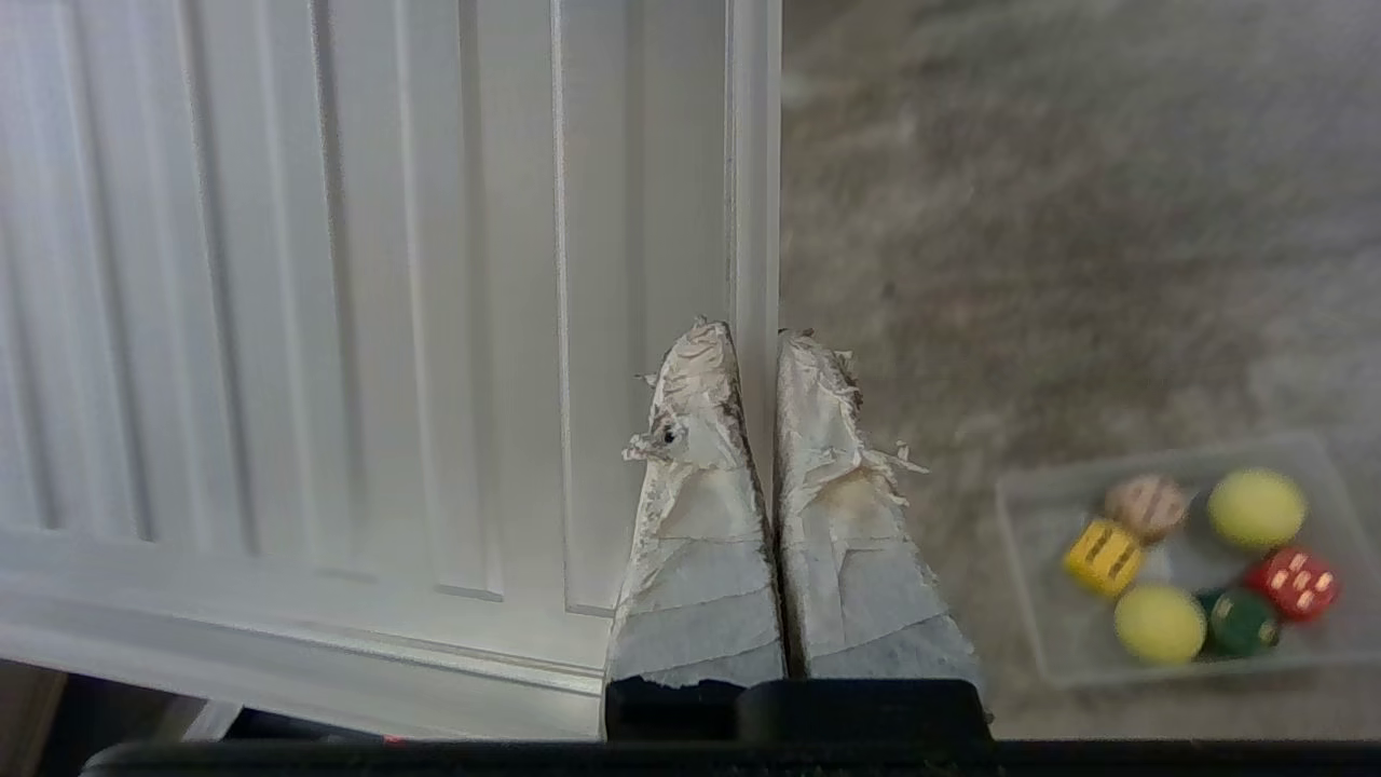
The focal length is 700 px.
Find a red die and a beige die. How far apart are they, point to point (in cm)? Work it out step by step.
Red die: at (1291, 584), depth ≈ 58.7 cm
Beige die: at (1146, 505), depth ≈ 62.6 cm
Difference in the image plane ≈ 11.6 cm
Depth difference = 62.6 − 58.7 = 3.9 cm
Distance = √(difference in the image plane² + depth difference²) = √(11.6² + 3.9²) = 12.2 cm
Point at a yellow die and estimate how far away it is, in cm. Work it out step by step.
Position in the image: (1102, 558)
Edges: (1087, 589), (1124, 526)
Span in pixels = √((1124 − 1087)² + (589 − 526)²) = 73 px
Actual span ≈ 6.6 cm
Distance = focal length × actual span / span in pixels = 700 × 6.6 / 73 = 63.3 cm
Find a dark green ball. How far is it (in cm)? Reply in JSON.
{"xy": [1241, 623], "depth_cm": 58.4}
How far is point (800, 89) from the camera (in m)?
0.950
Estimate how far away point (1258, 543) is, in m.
0.610
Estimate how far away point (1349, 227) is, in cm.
72.4
